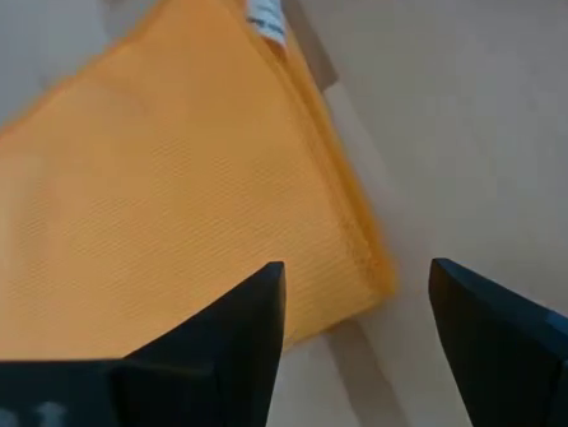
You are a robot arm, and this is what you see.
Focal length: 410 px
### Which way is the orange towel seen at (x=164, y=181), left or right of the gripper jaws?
left

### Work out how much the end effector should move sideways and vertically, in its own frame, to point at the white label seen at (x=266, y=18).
left 3.0 cm, then up 7.0 cm

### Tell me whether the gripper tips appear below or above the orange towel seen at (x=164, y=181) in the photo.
below

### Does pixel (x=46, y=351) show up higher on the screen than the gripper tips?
no

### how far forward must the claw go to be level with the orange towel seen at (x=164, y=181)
~6.9 cm

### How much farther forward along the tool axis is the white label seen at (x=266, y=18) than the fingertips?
~7.9 cm

